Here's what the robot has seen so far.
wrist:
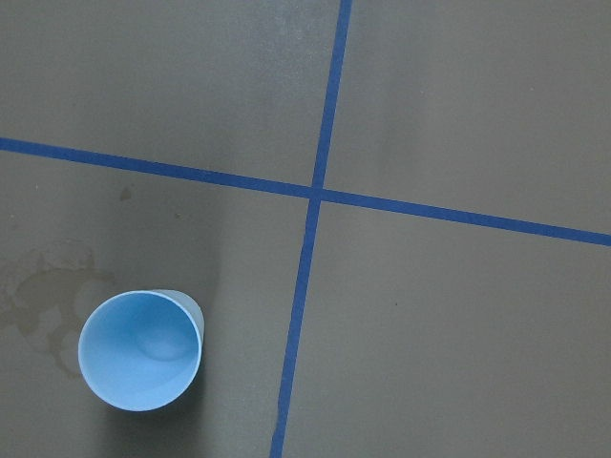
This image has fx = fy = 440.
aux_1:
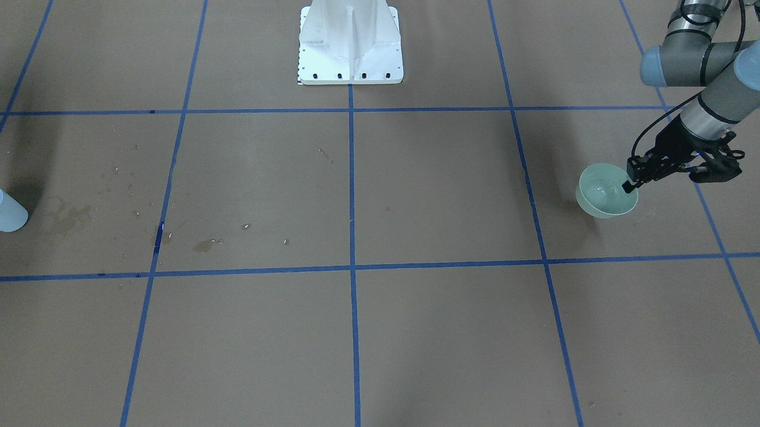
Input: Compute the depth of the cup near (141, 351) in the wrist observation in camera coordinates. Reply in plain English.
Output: From where the picture was taken, the cup near (141, 351) in the wrist observation is about 359 mm away.
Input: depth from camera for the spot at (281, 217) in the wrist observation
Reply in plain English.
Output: The spot at (281, 217) in the wrist observation has a depth from the camera of 376 mm.
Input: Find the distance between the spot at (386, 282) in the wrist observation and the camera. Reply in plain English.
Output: The depth of the spot at (386, 282) in the wrist observation is 384 mm.
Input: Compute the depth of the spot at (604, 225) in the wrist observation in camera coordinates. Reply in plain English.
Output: From the lens, the spot at (604, 225) in the wrist observation is about 403 mm away.
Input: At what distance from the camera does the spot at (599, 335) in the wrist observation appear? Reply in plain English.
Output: The camera sees the spot at (599, 335) in the wrist observation at a depth of 401 mm.
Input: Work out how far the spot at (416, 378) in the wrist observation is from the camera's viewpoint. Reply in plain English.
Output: The image puts the spot at (416, 378) in the wrist observation at a depth of 385 mm.
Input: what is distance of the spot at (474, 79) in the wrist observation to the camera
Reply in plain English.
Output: As far as I can tell, the spot at (474, 79) in the wrist observation is 393 mm from the camera.
